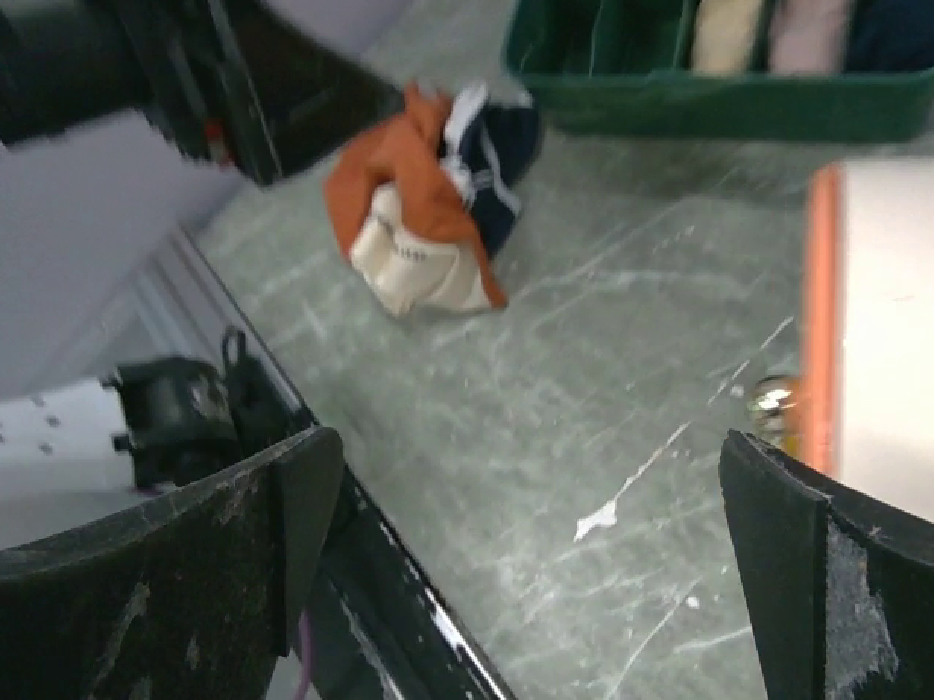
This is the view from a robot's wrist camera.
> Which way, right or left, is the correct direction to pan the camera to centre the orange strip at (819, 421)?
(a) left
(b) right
(b)
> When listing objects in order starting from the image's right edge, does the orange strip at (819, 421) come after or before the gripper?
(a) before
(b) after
(a)
